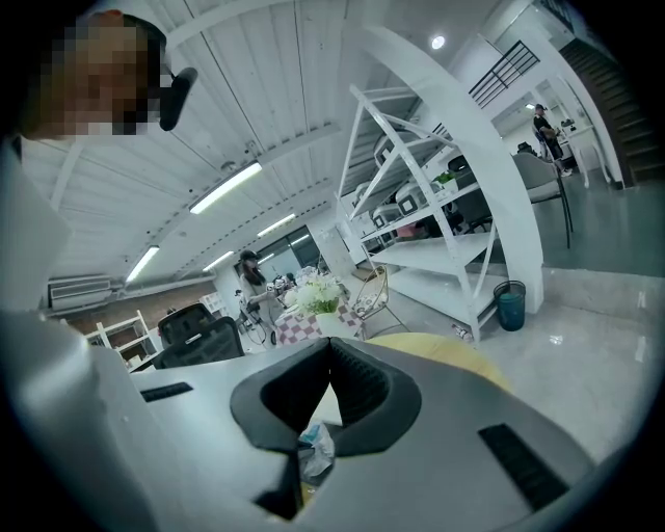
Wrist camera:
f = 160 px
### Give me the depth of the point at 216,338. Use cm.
Around 71.7 cm.

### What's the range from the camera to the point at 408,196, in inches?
Around 47.5 in.

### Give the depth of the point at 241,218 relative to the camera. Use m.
Around 3.429 m.

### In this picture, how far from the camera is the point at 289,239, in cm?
Around 468.2 cm.

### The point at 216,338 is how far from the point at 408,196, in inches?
Around 67.4 in.

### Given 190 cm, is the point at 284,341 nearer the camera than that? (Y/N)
Y.

